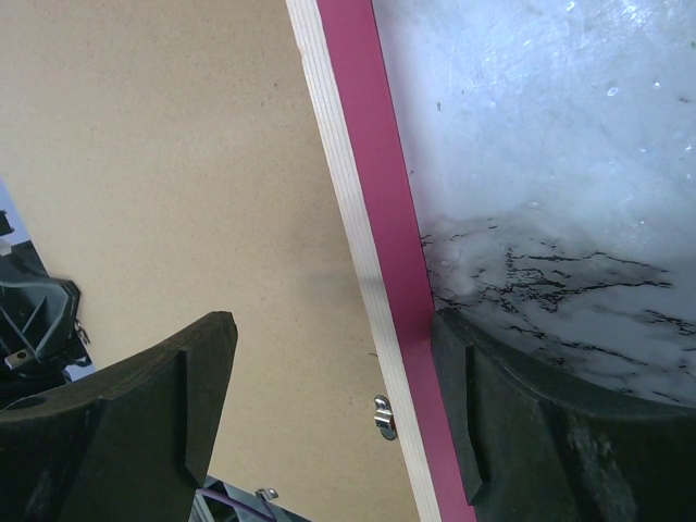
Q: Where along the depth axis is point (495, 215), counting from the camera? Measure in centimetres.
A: 11.9 centimetres
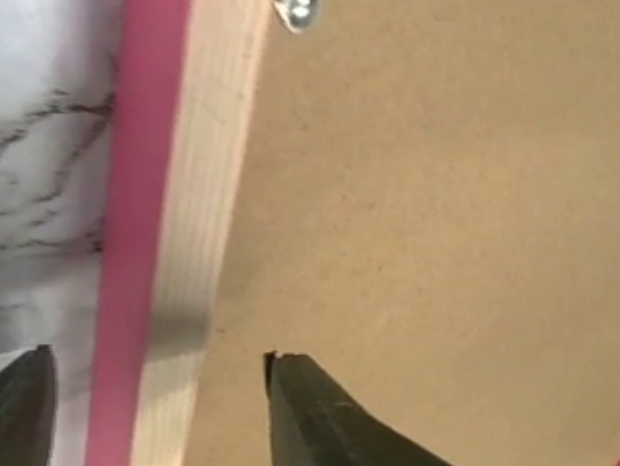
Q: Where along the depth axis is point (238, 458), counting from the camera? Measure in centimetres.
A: 21.2 centimetres
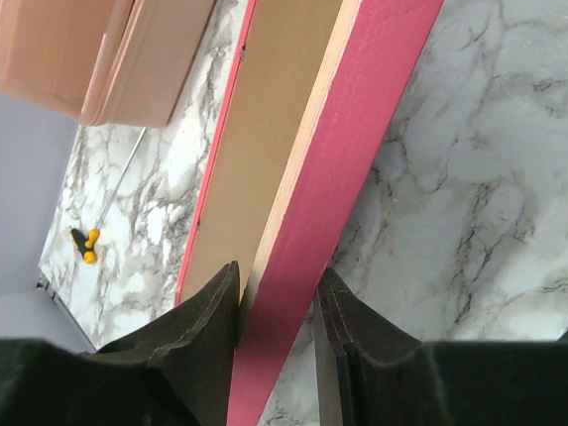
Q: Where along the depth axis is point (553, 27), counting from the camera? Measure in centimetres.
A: 30.0 centimetres
